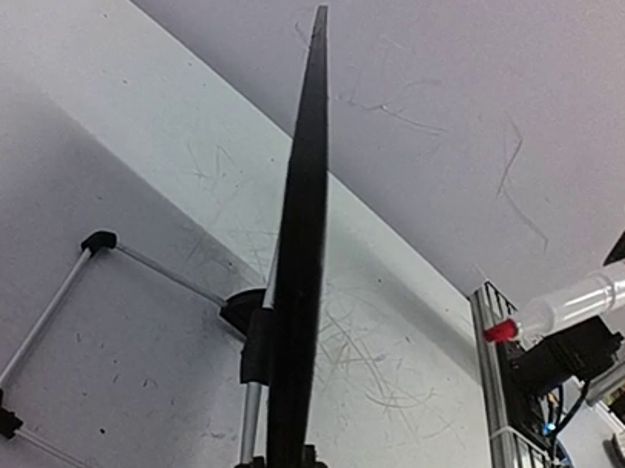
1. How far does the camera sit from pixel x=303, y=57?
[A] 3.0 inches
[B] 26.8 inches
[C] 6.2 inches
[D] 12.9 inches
B
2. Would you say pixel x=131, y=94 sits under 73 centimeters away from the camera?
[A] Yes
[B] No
A
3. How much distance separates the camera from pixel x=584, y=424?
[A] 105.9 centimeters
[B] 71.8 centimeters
B
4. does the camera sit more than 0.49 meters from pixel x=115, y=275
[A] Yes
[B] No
B
